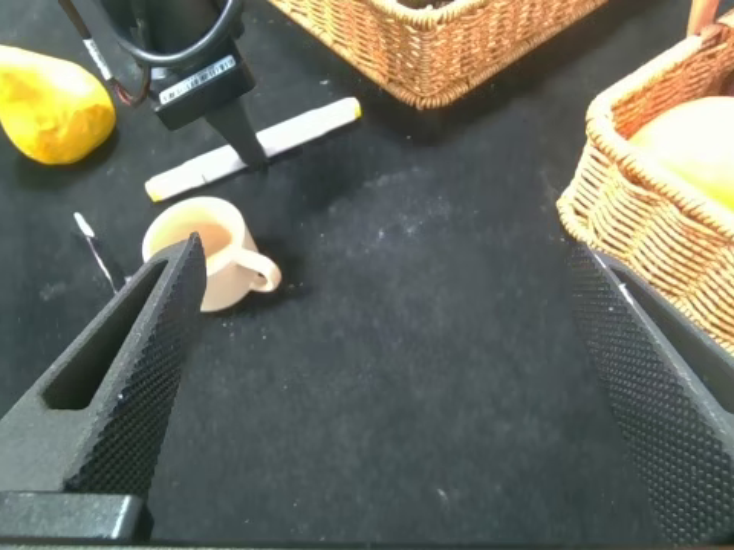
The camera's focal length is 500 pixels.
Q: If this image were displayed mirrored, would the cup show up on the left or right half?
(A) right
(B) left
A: A
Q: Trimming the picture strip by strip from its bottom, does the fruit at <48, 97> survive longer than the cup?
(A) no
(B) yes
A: B
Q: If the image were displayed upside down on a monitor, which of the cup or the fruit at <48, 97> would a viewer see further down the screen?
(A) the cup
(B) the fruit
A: B
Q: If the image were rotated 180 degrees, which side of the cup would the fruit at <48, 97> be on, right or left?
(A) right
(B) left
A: A
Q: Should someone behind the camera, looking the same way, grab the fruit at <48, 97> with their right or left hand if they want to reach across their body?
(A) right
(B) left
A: A
